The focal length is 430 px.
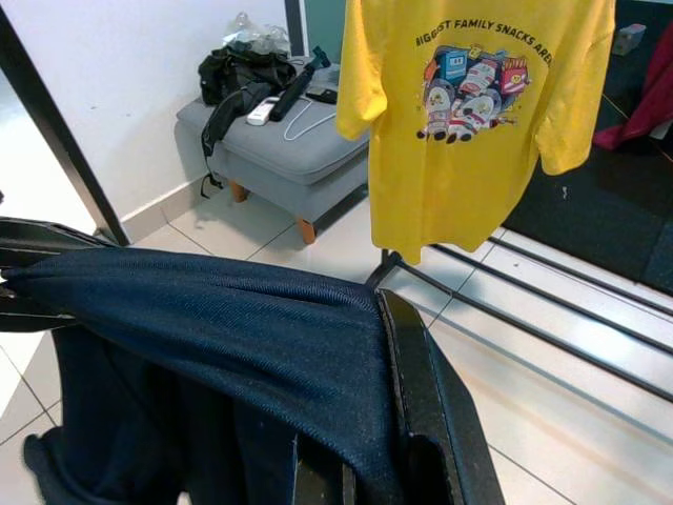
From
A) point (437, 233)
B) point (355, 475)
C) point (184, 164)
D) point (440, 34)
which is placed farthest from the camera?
point (184, 164)

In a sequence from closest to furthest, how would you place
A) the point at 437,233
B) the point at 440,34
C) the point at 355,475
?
the point at 355,475
the point at 440,34
the point at 437,233

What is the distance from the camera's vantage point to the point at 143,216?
1.32 m

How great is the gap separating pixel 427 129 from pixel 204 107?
759mm

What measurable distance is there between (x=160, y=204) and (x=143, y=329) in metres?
1.36

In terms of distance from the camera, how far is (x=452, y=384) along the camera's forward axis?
7.7 cm

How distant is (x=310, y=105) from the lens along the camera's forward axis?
46.19 inches

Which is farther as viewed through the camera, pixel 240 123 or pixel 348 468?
pixel 240 123

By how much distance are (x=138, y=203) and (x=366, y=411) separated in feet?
4.52

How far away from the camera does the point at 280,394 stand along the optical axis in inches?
2.92

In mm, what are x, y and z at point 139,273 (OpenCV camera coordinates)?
(-49, 7, 107)

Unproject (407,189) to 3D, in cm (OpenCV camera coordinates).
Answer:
(13.6, -10.8, 82.4)

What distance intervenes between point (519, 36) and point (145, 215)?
1.12 metres

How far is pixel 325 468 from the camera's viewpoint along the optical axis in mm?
64

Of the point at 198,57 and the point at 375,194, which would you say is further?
the point at 198,57

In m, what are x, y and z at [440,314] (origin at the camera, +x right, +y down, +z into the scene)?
(0.257, 0.168, 1.067)

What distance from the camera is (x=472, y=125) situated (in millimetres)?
734

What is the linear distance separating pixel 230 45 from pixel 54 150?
517 mm

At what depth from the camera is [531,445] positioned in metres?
0.83

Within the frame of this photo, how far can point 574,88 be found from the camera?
0.66 m

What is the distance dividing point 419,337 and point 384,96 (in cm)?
67.1

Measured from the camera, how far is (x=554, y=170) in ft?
2.41
